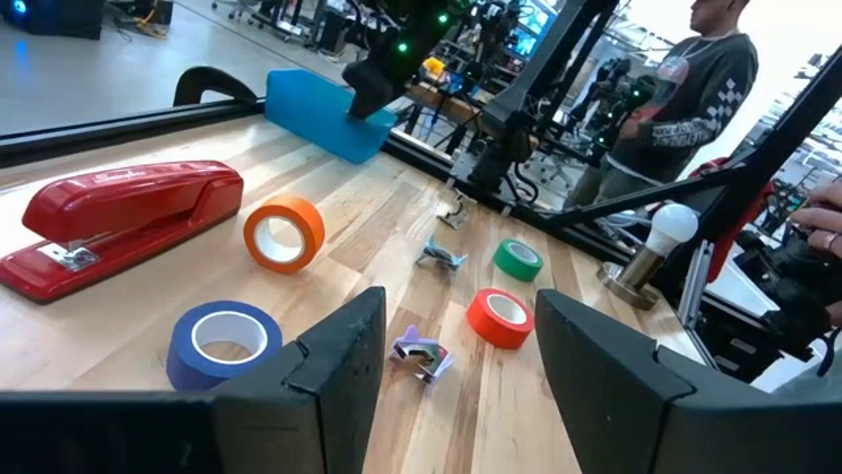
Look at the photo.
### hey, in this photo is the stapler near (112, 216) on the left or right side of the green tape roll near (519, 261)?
Left

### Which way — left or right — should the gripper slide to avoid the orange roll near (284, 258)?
Right

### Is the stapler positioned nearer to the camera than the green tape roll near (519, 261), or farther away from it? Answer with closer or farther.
Closer

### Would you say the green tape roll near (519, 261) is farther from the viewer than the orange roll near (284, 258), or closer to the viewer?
Farther

